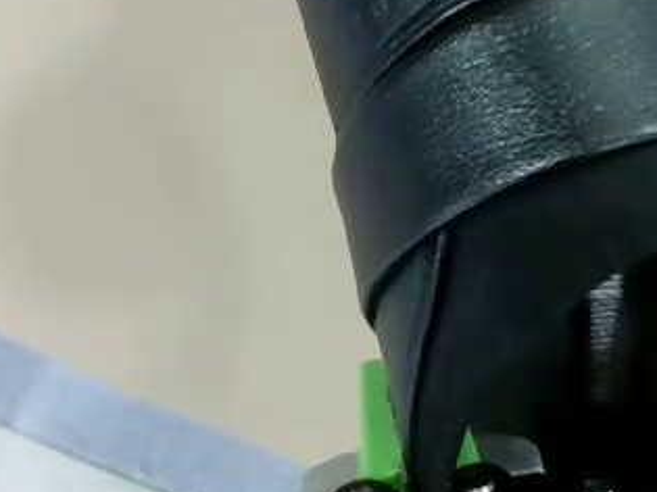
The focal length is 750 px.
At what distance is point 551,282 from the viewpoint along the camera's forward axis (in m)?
0.09

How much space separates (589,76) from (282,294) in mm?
269

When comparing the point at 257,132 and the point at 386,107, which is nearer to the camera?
the point at 386,107

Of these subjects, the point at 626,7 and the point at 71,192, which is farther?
the point at 71,192

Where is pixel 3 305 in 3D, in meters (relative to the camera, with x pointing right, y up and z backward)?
(-0.158, -0.029, -0.343)

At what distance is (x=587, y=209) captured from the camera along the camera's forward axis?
0.09 meters

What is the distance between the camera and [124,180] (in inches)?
12.71

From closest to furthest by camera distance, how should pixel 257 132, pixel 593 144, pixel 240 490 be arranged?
pixel 593 144, pixel 257 132, pixel 240 490

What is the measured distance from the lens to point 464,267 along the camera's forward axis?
0.309 feet

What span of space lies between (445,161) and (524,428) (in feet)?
0.23

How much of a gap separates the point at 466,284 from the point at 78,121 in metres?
0.26

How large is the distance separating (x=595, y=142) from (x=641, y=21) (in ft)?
0.07

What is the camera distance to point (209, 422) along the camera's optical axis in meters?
0.38

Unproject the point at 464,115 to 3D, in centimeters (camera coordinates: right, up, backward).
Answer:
(1.8, 1.7, -9.5)

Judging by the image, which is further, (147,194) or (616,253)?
(147,194)

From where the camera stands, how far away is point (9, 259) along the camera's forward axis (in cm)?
33.4

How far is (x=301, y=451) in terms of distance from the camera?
391mm

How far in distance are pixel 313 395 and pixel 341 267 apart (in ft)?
0.24

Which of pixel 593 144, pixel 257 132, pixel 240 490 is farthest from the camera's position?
pixel 240 490

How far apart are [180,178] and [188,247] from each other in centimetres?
3.3

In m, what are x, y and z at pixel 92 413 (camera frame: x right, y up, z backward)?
(-0.486, -0.349, -1.480)

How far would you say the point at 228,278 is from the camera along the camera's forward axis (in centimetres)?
34.6

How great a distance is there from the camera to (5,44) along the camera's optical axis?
295 mm
